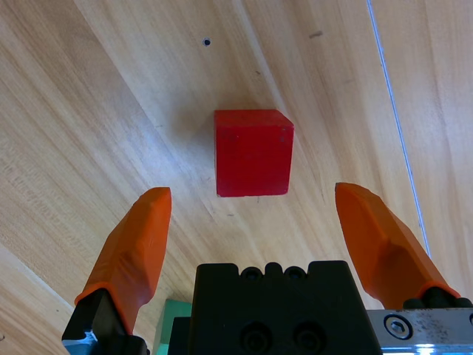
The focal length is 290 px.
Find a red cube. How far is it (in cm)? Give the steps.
Location: (253, 152)
Endpoints: (216, 153), (292, 153)
Size in pixels = 292 - 216 = 76 px
Physical size ≈ 4.0 cm
Distance from the camera = focal length * physical size / size in pixels = 290 * 4.0 / 76 = 15.3 cm
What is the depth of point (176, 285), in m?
0.236
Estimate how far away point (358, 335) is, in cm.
6.1
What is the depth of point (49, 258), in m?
0.213
